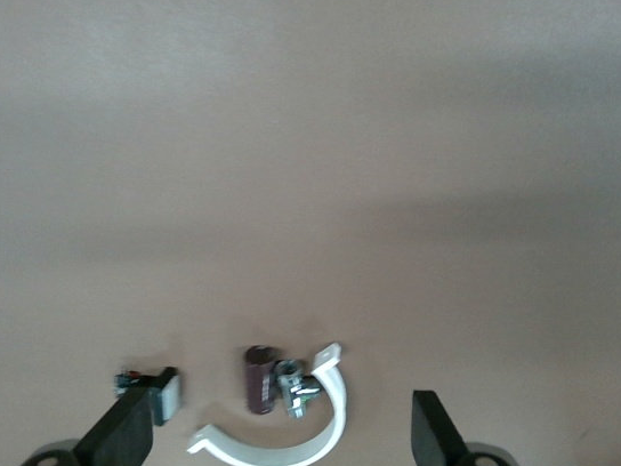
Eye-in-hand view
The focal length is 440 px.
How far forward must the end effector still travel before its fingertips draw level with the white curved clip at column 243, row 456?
11.3 inches
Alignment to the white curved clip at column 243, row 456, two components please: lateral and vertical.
2.4 inches left, 7.3 inches down
